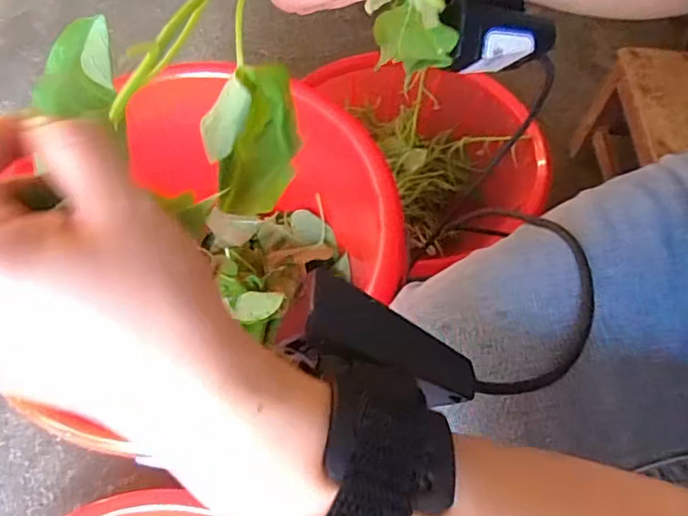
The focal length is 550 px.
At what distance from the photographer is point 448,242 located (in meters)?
0.75

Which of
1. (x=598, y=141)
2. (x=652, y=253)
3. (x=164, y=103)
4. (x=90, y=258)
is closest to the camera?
(x=90, y=258)

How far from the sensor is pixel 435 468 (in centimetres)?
15.6

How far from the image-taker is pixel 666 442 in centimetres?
26.5

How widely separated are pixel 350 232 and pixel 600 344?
35.2 cm

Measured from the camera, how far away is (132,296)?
0.14m

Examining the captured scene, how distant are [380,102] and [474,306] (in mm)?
607

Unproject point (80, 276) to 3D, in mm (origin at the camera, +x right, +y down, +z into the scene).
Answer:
(-69, 5, 134)

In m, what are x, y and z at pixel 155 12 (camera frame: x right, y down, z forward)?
(-0.391, -0.510, 1.059)

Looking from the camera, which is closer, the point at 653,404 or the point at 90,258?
the point at 90,258

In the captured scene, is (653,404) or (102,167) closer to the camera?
(102,167)

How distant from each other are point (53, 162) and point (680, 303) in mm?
295

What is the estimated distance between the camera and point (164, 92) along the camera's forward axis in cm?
50.1

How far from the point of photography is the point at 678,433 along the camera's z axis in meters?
0.27

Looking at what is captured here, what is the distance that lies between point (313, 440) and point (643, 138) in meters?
0.67

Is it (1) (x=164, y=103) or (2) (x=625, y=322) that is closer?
(2) (x=625, y=322)

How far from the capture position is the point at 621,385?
0.27m

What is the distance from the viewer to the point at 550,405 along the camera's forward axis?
252 mm

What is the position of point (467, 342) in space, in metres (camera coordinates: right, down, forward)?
(0.054, 0.037, 0.264)

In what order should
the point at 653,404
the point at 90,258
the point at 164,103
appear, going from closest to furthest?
the point at 90,258
the point at 653,404
the point at 164,103

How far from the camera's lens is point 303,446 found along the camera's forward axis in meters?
0.15

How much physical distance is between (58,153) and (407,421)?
12.6cm

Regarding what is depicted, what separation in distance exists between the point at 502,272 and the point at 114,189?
207mm
